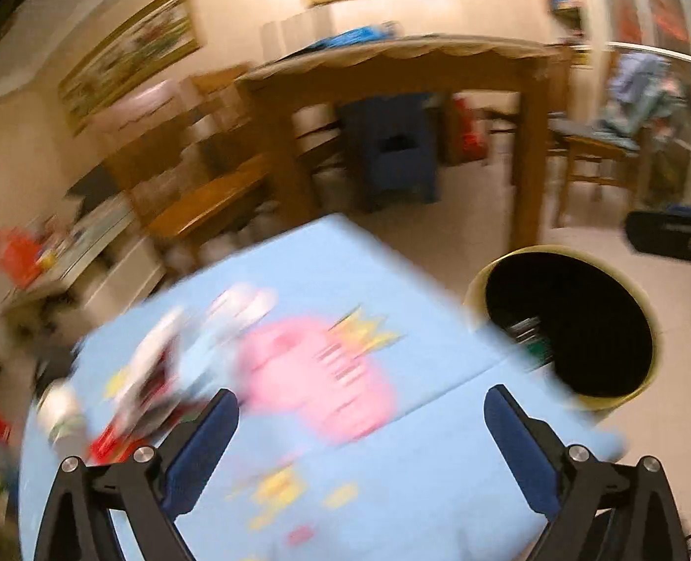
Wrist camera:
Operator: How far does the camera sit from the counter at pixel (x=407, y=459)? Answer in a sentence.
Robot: Looking through the camera, the counter at pixel (x=407, y=459) is about 0.163 meters away.
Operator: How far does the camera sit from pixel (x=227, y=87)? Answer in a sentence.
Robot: Looking through the camera, pixel (x=227, y=87) is about 1.124 meters away.
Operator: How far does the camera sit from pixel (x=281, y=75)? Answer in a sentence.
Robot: Looking through the camera, pixel (x=281, y=75) is about 0.628 meters away.
